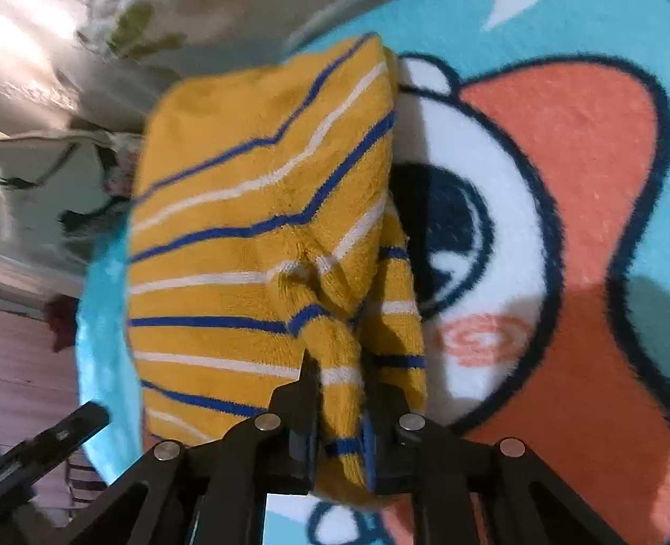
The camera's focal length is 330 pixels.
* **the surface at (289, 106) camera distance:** 15.1cm
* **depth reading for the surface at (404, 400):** 8.7cm
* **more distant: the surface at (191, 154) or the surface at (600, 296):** The surface at (191, 154)
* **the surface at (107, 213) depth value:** 44.7cm
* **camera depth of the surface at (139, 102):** 34.4cm
